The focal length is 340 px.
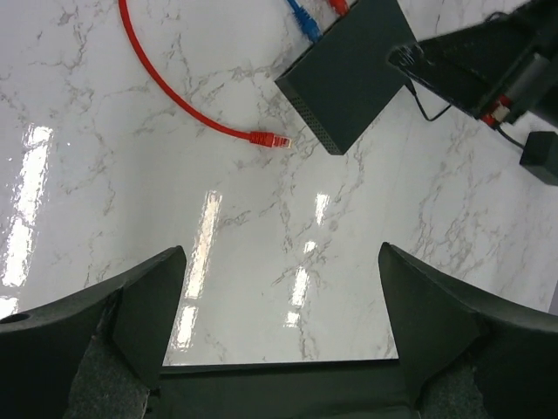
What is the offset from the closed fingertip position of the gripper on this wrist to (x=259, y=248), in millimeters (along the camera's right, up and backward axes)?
(-24, -20, -208)

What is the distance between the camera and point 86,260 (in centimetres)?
28.3

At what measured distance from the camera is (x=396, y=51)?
259 millimetres

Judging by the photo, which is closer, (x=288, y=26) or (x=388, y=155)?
(x=288, y=26)

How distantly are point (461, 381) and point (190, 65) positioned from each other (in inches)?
11.79

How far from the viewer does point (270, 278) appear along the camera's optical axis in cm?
37.0

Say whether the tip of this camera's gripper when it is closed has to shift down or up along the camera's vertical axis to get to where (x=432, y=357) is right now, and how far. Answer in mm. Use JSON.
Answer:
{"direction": "down", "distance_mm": 23}

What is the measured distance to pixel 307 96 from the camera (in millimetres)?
326

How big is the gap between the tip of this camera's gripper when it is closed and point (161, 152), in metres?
0.194

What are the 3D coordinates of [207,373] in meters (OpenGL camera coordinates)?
(-0.079, -0.168, -0.352)

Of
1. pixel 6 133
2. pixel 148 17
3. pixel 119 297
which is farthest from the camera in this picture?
pixel 148 17

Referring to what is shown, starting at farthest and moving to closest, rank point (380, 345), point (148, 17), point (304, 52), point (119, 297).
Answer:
1. point (380, 345)
2. point (304, 52)
3. point (148, 17)
4. point (119, 297)

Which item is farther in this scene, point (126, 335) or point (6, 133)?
point (6, 133)

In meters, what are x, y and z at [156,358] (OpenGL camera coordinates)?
(-0.044, -0.051, -0.116)

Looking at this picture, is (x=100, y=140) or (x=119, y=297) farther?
(x=100, y=140)

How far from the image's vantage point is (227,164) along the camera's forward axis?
12.86 inches

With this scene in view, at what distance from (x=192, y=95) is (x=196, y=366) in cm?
26.4

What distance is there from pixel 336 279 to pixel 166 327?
309 millimetres

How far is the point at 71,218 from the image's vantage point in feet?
0.895

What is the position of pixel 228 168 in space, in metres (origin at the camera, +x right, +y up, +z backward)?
(-0.053, 0.041, -0.328)

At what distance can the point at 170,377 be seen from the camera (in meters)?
0.334

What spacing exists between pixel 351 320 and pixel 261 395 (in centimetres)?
14.1

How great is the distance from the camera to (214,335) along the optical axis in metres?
0.350

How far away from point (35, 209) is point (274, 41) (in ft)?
0.831

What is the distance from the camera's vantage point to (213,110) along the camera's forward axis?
1.022 feet

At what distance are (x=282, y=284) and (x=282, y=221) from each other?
71 millimetres

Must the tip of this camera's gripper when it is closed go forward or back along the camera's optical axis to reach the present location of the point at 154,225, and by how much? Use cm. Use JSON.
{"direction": "forward", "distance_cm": 15.5}
